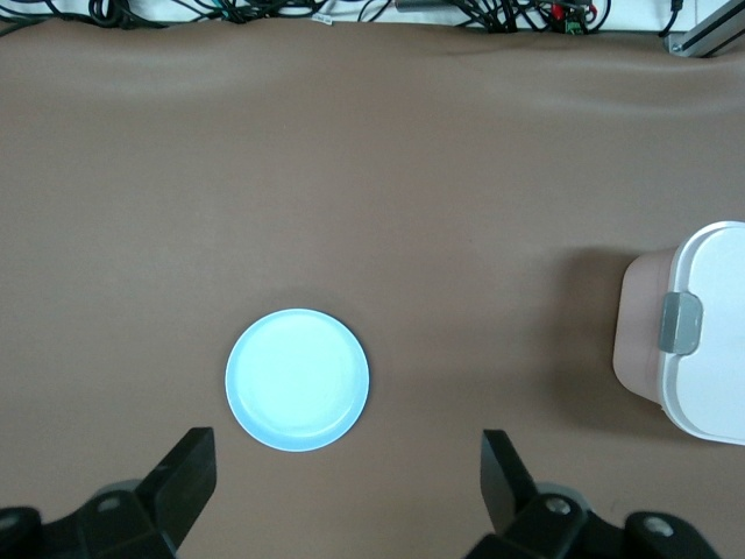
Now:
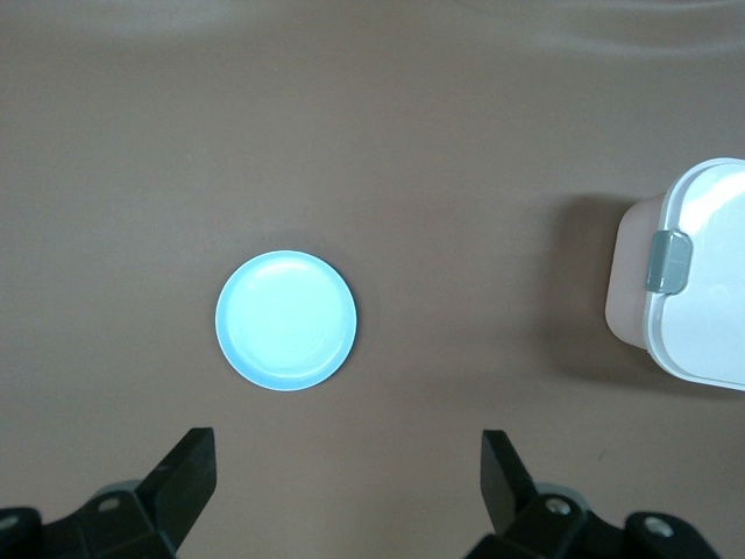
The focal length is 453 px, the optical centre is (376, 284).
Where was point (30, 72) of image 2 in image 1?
[34, 131]
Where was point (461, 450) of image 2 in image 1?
[475, 504]
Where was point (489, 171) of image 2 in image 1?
[496, 225]
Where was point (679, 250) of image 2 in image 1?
[690, 312]
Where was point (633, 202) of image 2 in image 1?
[637, 254]
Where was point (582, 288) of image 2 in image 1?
[589, 338]
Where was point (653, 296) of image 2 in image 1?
[667, 356]
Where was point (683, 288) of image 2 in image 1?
[696, 348]
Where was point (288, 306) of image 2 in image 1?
[298, 364]
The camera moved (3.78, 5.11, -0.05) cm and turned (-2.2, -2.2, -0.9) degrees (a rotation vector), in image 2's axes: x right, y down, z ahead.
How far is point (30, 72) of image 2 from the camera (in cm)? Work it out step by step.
In image 1: (34, 131)
Lens distortion: small
Corrected for the turn = (34, 131) rotated by (2.2, 2.2, 0.9) degrees = (59, 111)
Disparity in y = 111 - 72 = 39 px
Pixels from centre = 111 - 284 = -173 px
Depth = (focal length · move down - pixels from centre · move ahead) / disparity = (453 · 5.11 - (-173) · (-0.05)) / 39 = (2314.83 - 8.65) / 39 = 2306.18 / 39 = 59.1 cm
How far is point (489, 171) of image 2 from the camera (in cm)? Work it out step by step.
In image 1: (496, 225)
Lens distortion: small
Corrected for the turn = (496, 225) rotated by (2.2, 2.2, 0.9) degrees = (517, 209)
Disparity in y = 209 - 171 = 38 px
Pixels from centre = 209 - 284 = -75 px
Depth = (focal length · move down - pixels from centre · move ahead) / disparity = (453 · 5.11 - (-75) · (-0.05)) / 38 = (2314.83 - 3.75) / 38 = 2311.08 / 38 = 60.8 cm
